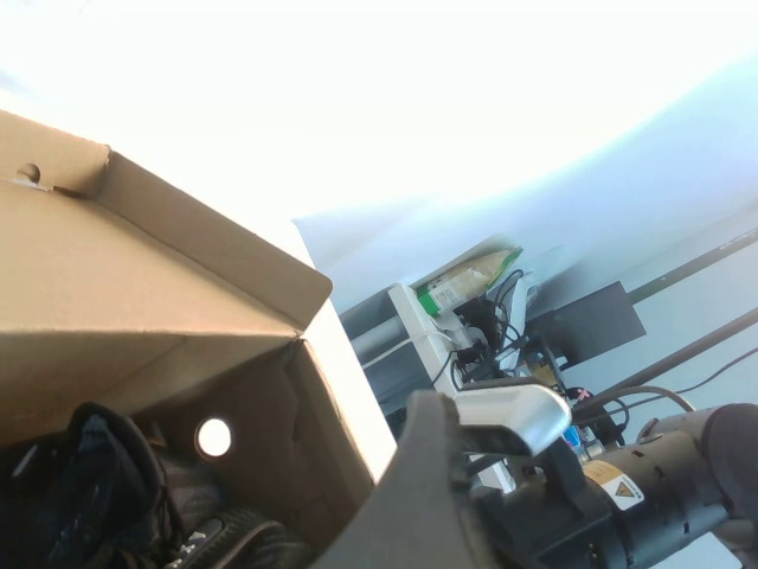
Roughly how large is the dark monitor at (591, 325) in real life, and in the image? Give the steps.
Real size ≈ 26.8 cm
Endpoints: (547, 344), (632, 308)
Size in the image = √((632 - 547)² + (344 - 308)²) = 92 px
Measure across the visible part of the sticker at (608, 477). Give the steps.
Real size ≈ 3.1 cm
Endpoints: (591, 461), (636, 504)
Size in the image = √((636 - 591)² + (504 - 461)²) = 62 px
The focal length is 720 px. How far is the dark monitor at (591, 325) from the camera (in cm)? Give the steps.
Distance = focal length · real size / size in the image = 720 · 26.8 / 92 = 209.7 cm
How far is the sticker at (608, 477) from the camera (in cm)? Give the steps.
Distance = focal length · real size / size in the image = 720 · 3.1 / 62 = 36.0 cm
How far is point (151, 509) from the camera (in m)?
0.291
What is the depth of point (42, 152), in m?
0.495
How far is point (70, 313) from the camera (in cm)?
29.2
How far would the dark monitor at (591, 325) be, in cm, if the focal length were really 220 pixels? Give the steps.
Distance = focal length · real size / size in the image = 220 · 26.8 / 92 = 64.1 cm
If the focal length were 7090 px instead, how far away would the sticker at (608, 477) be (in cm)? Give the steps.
Distance = focal length · real size / size in the image = 7090 · 3.1 / 62 = 354.5 cm
